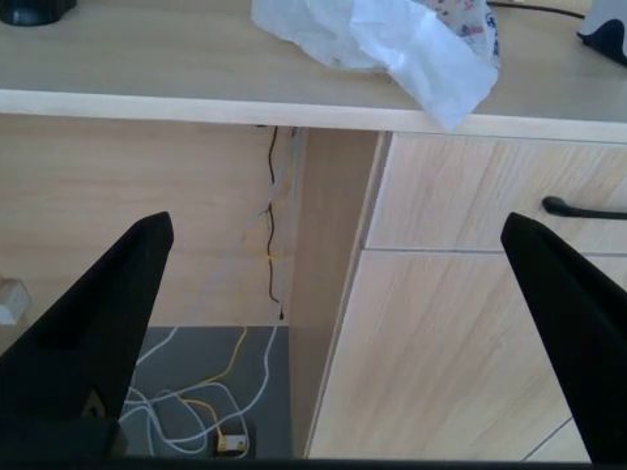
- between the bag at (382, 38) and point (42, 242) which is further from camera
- point (42, 242)
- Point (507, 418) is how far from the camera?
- 731 millimetres
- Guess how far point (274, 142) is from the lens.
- 861 millimetres
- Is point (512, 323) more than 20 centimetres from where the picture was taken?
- yep
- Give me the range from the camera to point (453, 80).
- 297 millimetres
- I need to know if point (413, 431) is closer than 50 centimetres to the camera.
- nope
